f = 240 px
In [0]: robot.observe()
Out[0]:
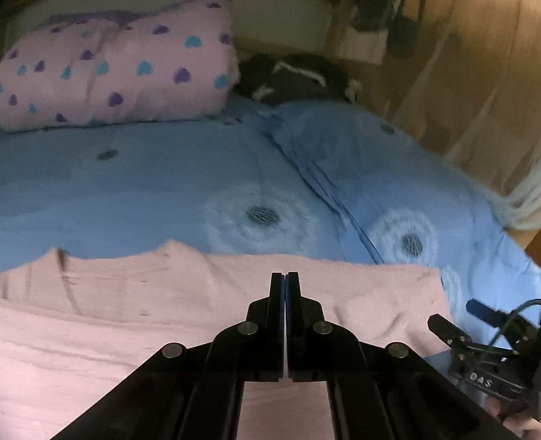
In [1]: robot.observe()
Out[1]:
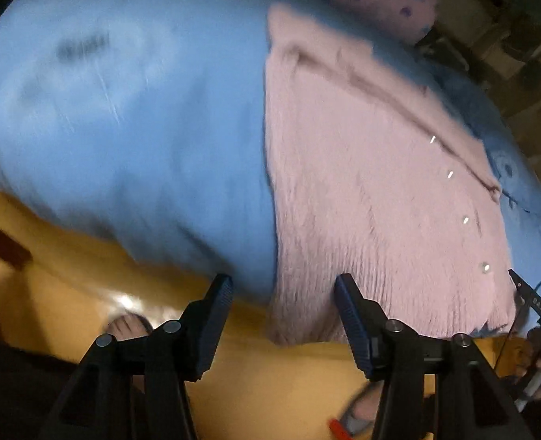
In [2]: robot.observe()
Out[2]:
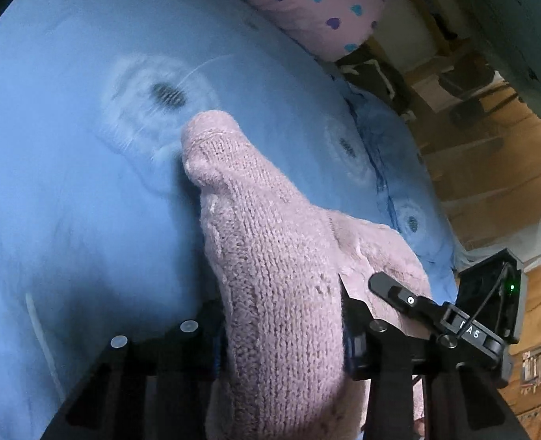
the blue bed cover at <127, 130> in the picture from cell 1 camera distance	11.5 centimetres
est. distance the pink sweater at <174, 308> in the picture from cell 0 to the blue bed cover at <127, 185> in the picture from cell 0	25.4 centimetres
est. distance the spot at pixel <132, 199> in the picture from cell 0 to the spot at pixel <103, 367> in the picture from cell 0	26.2 centimetres
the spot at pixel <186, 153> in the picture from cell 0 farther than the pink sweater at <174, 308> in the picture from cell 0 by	25.5 centimetres
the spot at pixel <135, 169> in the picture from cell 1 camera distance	10.7 centimetres
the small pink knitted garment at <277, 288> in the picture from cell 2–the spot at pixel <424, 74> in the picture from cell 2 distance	156.2 centimetres
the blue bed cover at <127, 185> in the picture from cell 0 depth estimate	36.8 centimetres
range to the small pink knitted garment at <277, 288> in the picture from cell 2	8.6 centimetres
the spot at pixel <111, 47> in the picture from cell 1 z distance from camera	13.8 centimetres
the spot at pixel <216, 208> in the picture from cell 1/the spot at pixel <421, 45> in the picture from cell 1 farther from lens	the spot at pixel <421, 45> in the picture from cell 1
